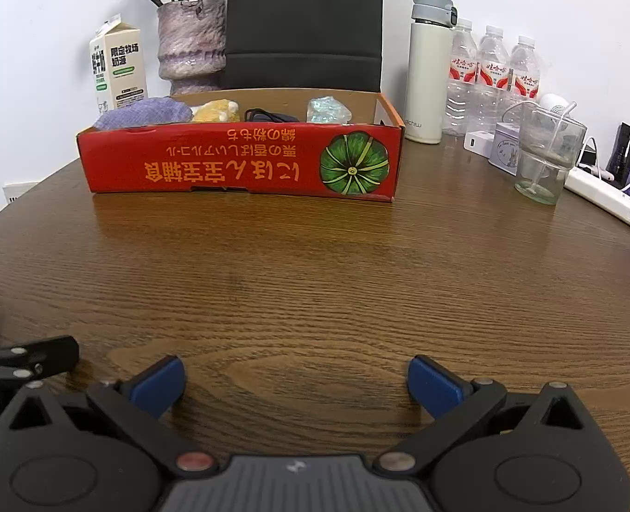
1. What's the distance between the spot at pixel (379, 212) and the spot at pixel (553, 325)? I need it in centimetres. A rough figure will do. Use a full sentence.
The spot at pixel (379, 212) and the spot at pixel (553, 325) sit about 17 centimetres from each other.
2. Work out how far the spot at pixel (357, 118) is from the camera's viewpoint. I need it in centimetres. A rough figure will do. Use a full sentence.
The camera is separated from the spot at pixel (357, 118) by 47 centimetres.
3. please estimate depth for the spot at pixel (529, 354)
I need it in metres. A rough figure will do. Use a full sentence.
Relative to the camera, the spot at pixel (529, 354) sits at a depth of 0.16 metres.
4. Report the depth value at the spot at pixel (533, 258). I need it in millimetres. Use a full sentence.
The camera is separated from the spot at pixel (533, 258) by 246 millimetres.
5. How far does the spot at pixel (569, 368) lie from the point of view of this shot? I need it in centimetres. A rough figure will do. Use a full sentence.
The spot at pixel (569, 368) appears at a camera distance of 15 centimetres.
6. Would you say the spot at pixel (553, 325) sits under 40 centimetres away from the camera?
yes
